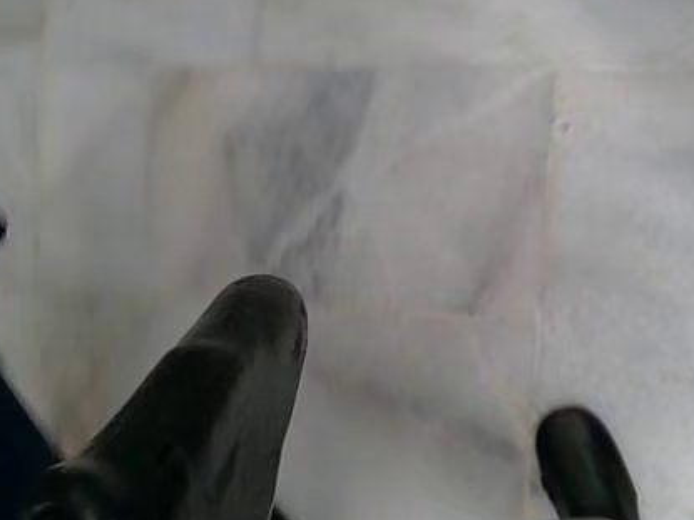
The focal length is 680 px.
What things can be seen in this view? Two dark gripper fingers, marble-like floor tiles, dark bits at the left edge
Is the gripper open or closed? Open
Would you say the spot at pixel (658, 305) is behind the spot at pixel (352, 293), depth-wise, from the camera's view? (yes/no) No
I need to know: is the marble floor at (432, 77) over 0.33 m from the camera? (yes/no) Yes
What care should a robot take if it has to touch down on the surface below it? Lower the fingers gently so they don't scrape or knock against the hard stone tiles.
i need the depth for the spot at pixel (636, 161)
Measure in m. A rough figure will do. Approx. 0.57 m
